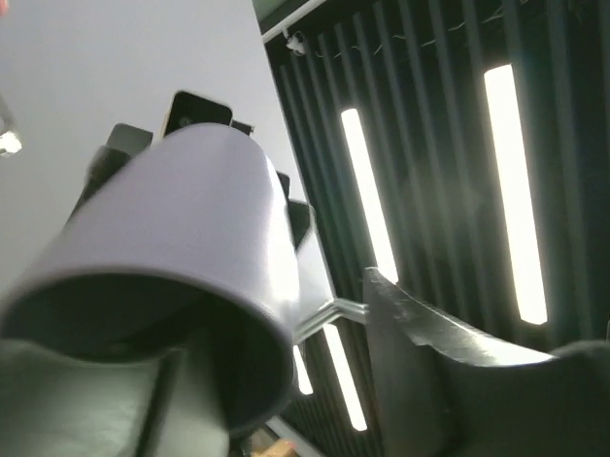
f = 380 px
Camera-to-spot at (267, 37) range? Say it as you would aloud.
two thousand four hundred eighty-two millimetres

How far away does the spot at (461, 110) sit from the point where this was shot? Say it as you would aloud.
one thousand seven hundred fifty-six millimetres

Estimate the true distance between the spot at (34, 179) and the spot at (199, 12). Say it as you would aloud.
four hundred forty-seven millimetres

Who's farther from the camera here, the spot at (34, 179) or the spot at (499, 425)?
the spot at (34, 179)

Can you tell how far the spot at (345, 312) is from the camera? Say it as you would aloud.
nine hundred eighty-seven millimetres

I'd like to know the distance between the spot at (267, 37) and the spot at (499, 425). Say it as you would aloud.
two thousand seven hundred fifty-four millimetres

